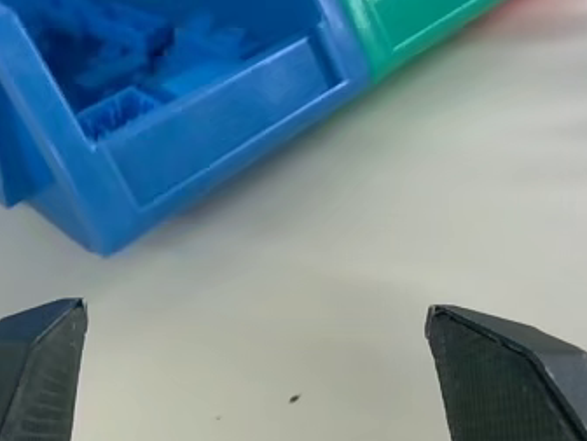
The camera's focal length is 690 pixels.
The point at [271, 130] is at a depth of 8.5 in.
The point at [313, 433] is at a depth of 6.4 in.
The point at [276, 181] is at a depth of 9.9 in.
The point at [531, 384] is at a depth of 2.9 in.
